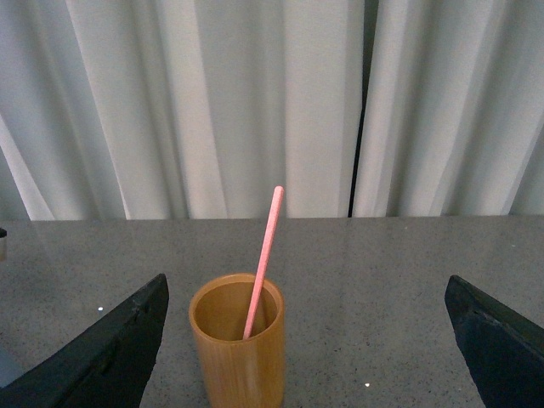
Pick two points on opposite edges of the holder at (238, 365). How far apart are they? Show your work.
Physical span ≈ 7.6 cm
Opposite edges: (195, 340), (284, 340)
Span in the image = 284 − 195 = 89 px
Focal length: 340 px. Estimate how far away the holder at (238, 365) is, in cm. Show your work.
Depth = focal length × physical span / span in the image = 340 × 7.6 / 89 = 29.0 cm
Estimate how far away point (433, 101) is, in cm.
56.8
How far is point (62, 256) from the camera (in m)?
0.576
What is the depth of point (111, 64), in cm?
51.3
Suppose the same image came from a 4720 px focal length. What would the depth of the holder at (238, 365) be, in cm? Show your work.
Depth = focal length × physical span / span in the image = 4720 × 7.6 / 89 = 403.1 cm
